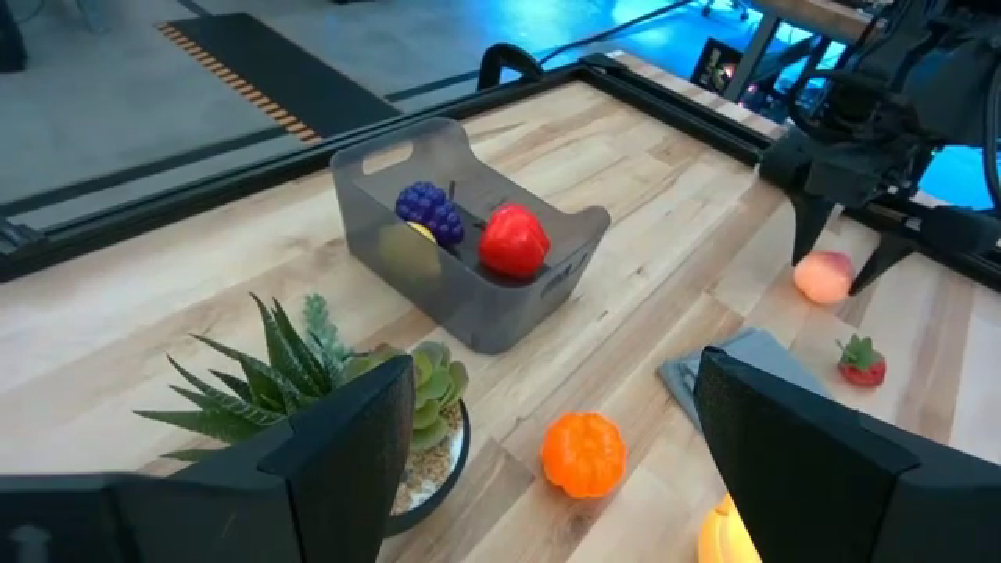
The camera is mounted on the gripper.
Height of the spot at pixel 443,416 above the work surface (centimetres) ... 6.8
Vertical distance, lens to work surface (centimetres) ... 30.8
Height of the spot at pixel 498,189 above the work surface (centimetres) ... 4.3
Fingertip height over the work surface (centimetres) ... 22.0
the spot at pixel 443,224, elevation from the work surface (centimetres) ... 2.8
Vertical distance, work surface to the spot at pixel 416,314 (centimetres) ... 0.0
